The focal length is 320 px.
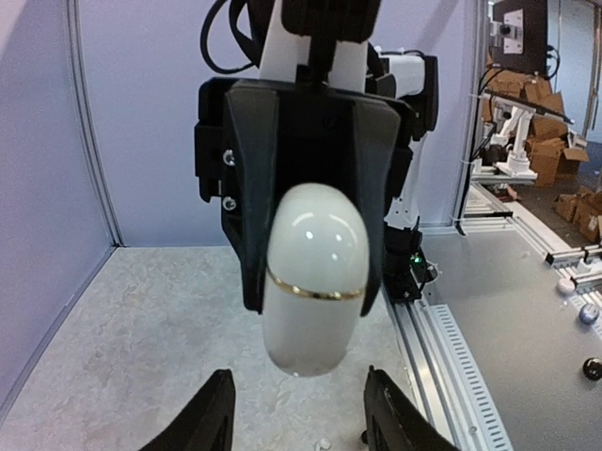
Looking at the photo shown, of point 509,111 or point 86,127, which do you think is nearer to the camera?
point 86,127

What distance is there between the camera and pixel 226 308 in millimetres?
619

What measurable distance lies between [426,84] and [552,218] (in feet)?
10.07

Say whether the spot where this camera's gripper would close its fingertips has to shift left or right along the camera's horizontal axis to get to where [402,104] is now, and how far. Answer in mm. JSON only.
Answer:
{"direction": "right", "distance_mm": 49}

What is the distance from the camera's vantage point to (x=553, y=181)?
312.7cm

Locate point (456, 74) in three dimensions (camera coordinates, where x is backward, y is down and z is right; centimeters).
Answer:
(-68.1, -36.9, 39.9)

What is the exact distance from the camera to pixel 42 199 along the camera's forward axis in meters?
0.56

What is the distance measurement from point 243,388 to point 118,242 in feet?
2.19

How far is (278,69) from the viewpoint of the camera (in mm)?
137

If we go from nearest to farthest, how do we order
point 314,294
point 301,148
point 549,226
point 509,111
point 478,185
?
point 314,294 < point 301,148 < point 509,111 < point 478,185 < point 549,226

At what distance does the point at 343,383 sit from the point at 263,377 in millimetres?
128

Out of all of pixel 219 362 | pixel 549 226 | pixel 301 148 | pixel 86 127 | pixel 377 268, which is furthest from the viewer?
pixel 549 226

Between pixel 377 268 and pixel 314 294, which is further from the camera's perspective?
pixel 377 268

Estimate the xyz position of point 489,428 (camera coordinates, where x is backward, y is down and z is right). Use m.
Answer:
(-0.345, 0.307, 0.283)

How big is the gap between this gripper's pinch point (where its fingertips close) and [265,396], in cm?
41.4

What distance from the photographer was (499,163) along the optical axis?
1.26m

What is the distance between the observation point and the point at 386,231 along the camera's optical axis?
23.95 inches

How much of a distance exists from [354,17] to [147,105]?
0.77 m

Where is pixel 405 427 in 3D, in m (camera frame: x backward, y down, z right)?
(-0.061, 0.048, 0.025)

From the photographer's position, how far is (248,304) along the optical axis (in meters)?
0.08

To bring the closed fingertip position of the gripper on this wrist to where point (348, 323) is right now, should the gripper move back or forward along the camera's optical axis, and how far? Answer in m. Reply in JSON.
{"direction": "back", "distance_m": 0.028}

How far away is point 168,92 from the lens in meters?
0.70

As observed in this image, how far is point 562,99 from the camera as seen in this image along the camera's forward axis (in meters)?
3.01

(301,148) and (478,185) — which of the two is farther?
(478,185)

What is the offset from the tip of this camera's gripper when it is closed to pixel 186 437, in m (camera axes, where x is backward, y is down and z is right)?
(0.035, -0.004, -0.025)

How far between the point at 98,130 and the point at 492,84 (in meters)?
1.14

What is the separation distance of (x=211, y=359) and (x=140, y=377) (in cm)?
13.2
